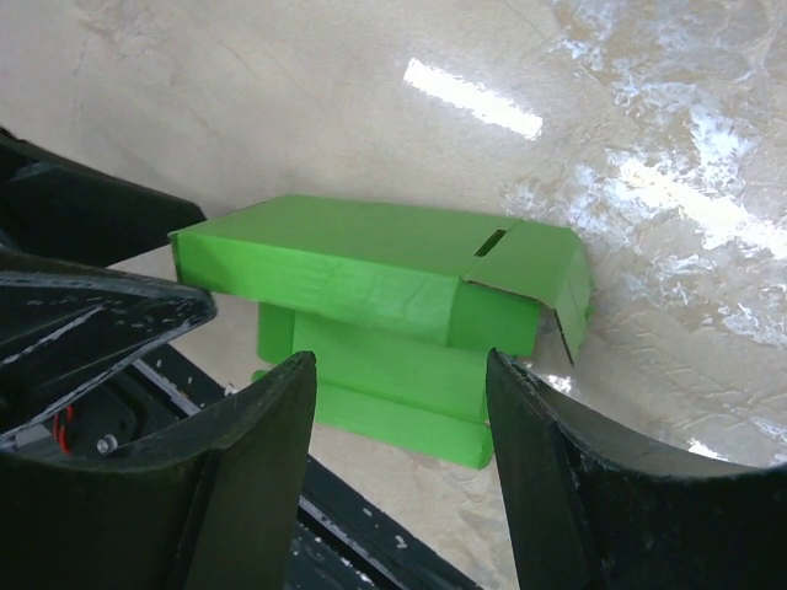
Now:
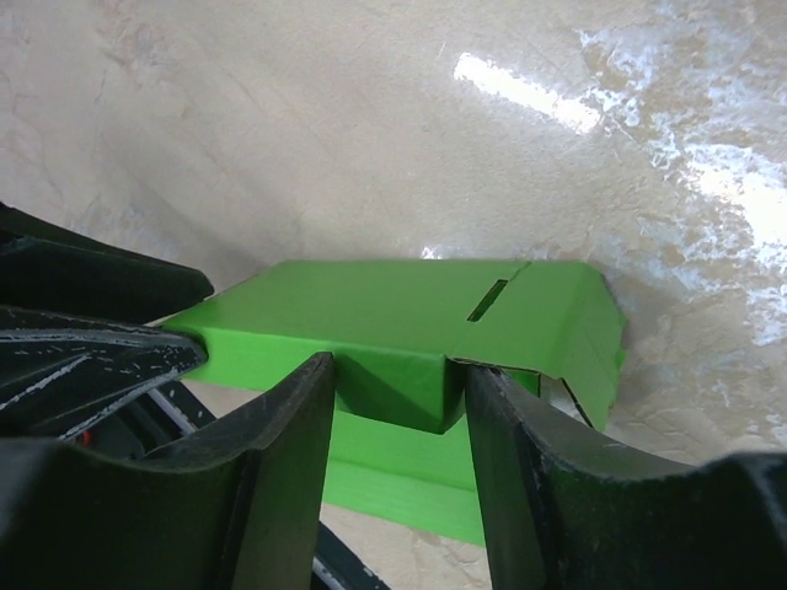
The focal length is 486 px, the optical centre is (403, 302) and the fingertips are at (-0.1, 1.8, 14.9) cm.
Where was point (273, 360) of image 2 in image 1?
[293, 275]
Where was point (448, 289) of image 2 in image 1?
[453, 229]
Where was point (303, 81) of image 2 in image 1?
[295, 45]
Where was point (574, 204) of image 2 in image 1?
[551, 141]
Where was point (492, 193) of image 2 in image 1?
[477, 137]
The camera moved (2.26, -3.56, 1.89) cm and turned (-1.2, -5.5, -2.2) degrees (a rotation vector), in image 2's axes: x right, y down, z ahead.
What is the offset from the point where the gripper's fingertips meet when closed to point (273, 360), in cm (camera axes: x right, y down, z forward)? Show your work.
Same point in image 1: (293, 275)
Lens distortion: small
Corrected for the turn = (293, 275) rotated by (1.2, 5.5, 2.2) degrees = (342, 262)
Parallax in y = 262 - 360 = -98 px
Pixels from centre = 262 - 302 = -40 px
Depth = (focal length * move down - pixels from centre * move ahead) / parallax = (486 * (-3.56) - (-40) * 1.89) / (-98) = (-1730.16 - (-75.6)) / (-98) = -1654.56 / (-98) = 16.9 cm
Right of the camera = (x - centre x) * depth / focal length = (273 - 403) * 16.9 / 486 = -4.5 cm
Down from the camera = (y - centre y) * depth / focal length = (360 - 302) * 16.9 / 486 = 2.0 cm
From the fingertips = (right, down, depth) - fingertips = (-4.5, 2.0, 16.9) - (-0.1, 1.8, 14.9) = (-4.4, 0.2, 2.0) cm
Between the fingers? maybe
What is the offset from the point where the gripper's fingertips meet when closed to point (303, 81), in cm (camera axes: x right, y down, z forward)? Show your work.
Same point in image 1: (295, 45)
Lens distortion: small
Corrected for the turn = (295, 45) rotated by (1.2, 5.5, 2.2) degrees = (352, 33)
Parallax in x = 352 - 303 = 49 px
Pixels from centre = 352 - 403 = -51 px
Depth = (focal length * move right - pixels from centre * move ahead) / parallax = (486 * 2.26 - (-51) * 1.89) / 49 = (1098.36 - (-96.39)) / 49 = 1194.75 / 49 = 24.4 cm
Right of the camera = (x - centre x) * depth / focal length = (303 - 403) * 24.4 / 486 = -5.0 cm
Down from the camera = (y - centre y) * depth / focal length = (81 - 302) * 24.4 / 486 = -11.1 cm
From the fingertips = (right, down, depth) - fingertips = (-5.0, -11.1, 24.4) - (-0.1, 1.8, 14.9) = (-4.9, -12.9, 9.5) cm
Between the fingers? no
